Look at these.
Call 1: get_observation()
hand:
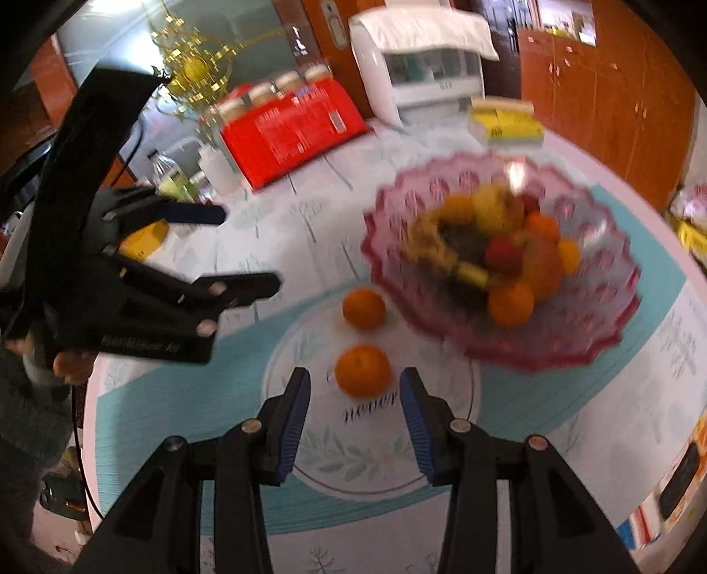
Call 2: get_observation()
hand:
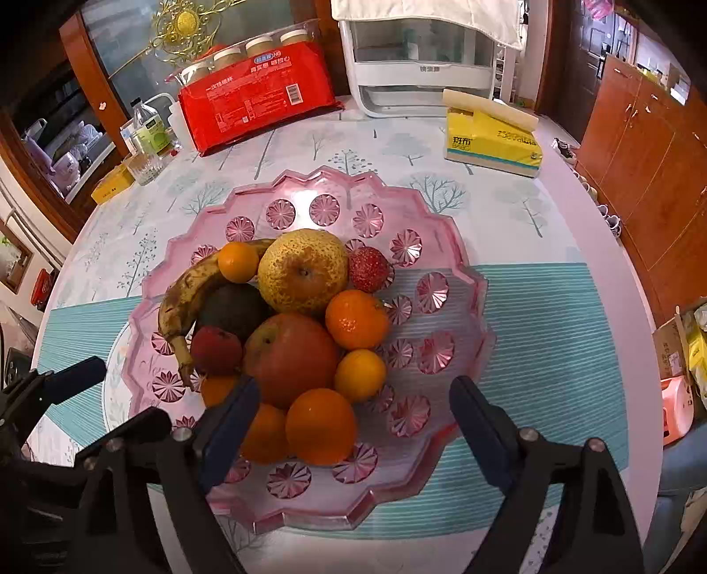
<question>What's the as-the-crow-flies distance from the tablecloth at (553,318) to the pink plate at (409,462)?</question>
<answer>Going straight from the tablecloth at (553,318) to the pink plate at (409,462) covers 192 mm.</answer>
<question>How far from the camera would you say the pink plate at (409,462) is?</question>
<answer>From the lens, the pink plate at (409,462) is about 119 mm away.</answer>
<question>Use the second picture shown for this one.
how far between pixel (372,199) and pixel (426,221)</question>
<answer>Pixel (372,199) and pixel (426,221) sit about 54 mm from each other.</answer>
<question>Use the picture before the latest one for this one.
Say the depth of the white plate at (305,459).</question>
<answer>The white plate at (305,459) is at a depth of 206 mm.</answer>
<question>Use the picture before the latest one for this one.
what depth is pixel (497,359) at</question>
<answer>From where the picture was taken, pixel (497,359) is about 149 mm away.</answer>
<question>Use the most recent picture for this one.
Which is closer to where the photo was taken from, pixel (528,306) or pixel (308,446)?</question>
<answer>Depth-wise, of pixel (528,306) and pixel (308,446), the nearer is pixel (308,446).</answer>
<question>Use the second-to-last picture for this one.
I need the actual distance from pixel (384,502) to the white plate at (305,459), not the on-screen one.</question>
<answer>Straight-line distance, pixel (384,502) to the white plate at (305,459): 78 mm.</answer>
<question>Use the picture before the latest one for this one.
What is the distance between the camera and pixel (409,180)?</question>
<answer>The camera sees pixel (409,180) at a depth of 282 mm.</answer>
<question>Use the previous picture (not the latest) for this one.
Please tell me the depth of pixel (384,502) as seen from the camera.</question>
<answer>The z-distance from the camera to pixel (384,502) is 171 mm.</answer>
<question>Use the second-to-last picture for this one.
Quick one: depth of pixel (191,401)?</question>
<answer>In camera coordinates, pixel (191,401) has a depth of 266 mm.</answer>
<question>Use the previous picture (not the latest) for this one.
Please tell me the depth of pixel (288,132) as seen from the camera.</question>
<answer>Looking through the camera, pixel (288,132) is about 444 mm away.</answer>
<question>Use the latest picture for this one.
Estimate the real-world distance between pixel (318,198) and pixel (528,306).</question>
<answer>Pixel (318,198) and pixel (528,306) are 220 mm apart.</answer>
